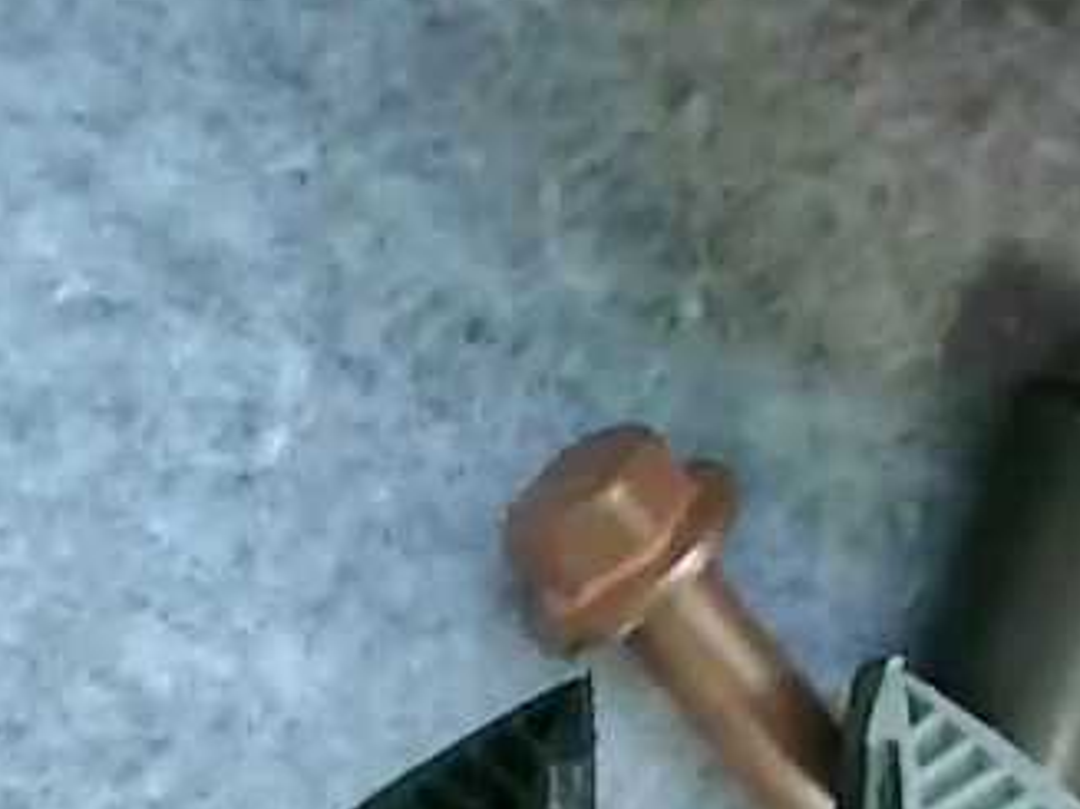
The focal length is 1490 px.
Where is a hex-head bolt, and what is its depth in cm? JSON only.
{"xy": [615, 533], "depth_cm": 11.3}
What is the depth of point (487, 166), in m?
0.114
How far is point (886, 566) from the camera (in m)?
0.127
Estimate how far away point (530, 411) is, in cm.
12.0
